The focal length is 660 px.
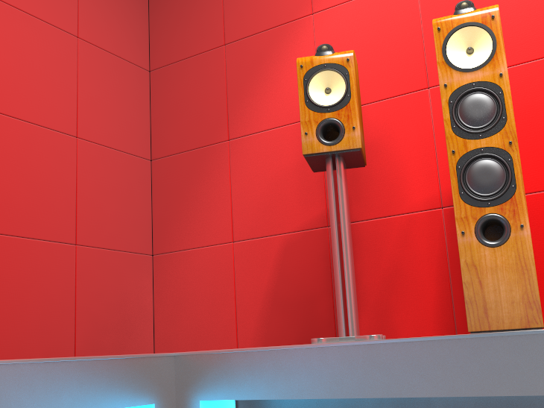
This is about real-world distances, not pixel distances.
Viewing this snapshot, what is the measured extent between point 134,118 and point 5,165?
86 centimetres

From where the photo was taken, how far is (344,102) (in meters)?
2.28

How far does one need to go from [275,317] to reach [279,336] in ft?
0.27

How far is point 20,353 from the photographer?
102 inches

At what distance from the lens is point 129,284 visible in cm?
317

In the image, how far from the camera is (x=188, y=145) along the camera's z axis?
131 inches

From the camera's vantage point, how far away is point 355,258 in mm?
2742

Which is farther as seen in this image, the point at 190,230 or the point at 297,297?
the point at 190,230

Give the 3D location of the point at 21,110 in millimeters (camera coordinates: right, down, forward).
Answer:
(-1058, -394, 2799)

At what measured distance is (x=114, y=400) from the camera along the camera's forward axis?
6.28 ft

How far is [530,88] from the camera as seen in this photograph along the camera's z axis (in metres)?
2.47

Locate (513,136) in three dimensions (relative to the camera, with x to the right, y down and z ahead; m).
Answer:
(0.71, -0.20, 1.95)

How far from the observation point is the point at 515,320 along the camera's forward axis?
186cm

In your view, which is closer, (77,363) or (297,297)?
(77,363)

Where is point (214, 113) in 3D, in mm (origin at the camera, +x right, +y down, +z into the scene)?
(-286, -450, 3277)

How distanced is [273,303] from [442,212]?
0.84 metres

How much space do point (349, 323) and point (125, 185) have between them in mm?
1546

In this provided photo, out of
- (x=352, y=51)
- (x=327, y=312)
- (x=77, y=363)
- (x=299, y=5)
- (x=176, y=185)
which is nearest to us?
(x=77, y=363)

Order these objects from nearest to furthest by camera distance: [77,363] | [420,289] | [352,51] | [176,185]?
[77,363], [352,51], [420,289], [176,185]

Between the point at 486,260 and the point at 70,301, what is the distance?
1.78 m

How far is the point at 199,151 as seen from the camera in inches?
129

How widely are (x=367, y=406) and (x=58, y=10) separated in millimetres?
2254

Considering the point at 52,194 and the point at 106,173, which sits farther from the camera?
the point at 106,173
